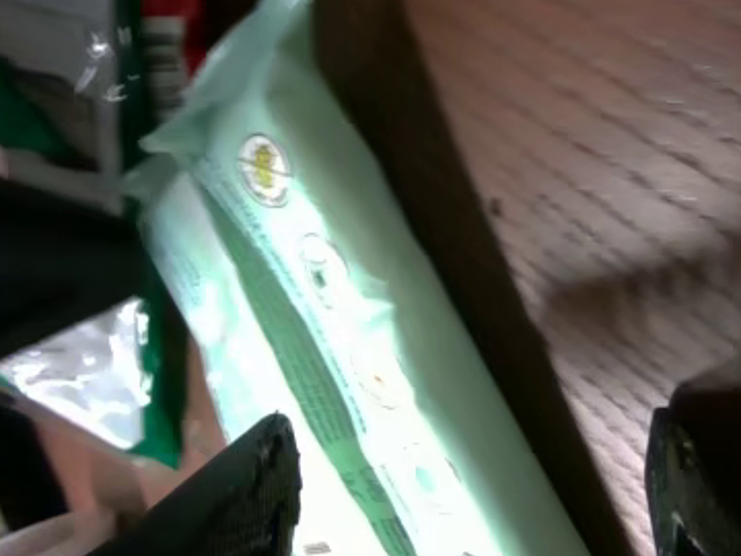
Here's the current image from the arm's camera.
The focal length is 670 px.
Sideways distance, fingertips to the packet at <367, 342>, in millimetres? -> left 15
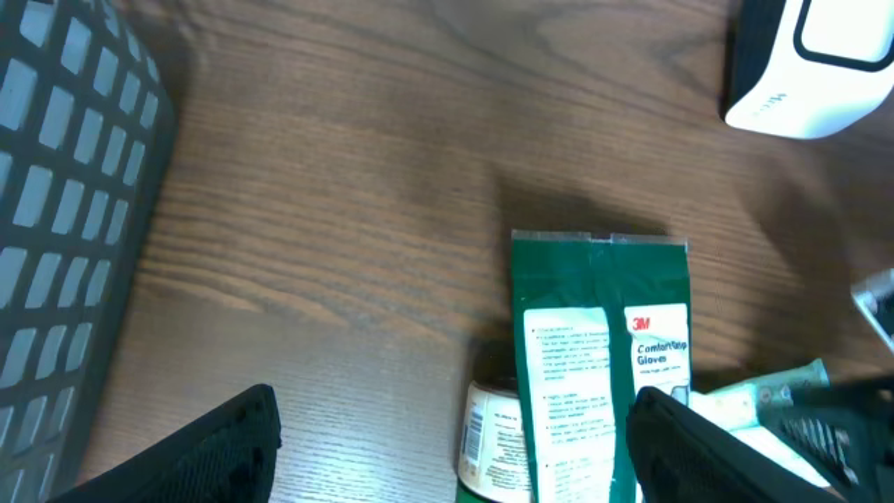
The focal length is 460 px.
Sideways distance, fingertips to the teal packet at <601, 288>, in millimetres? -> right 83
